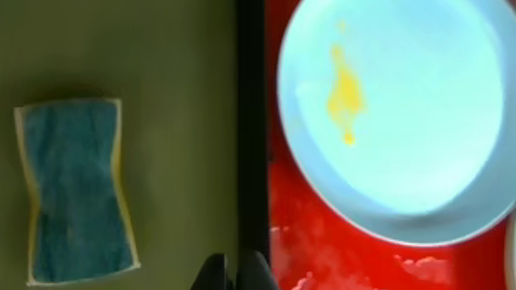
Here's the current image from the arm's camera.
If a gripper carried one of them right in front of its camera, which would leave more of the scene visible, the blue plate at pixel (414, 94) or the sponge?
the sponge
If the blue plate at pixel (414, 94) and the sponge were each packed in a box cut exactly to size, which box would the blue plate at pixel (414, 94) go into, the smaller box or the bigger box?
the bigger box
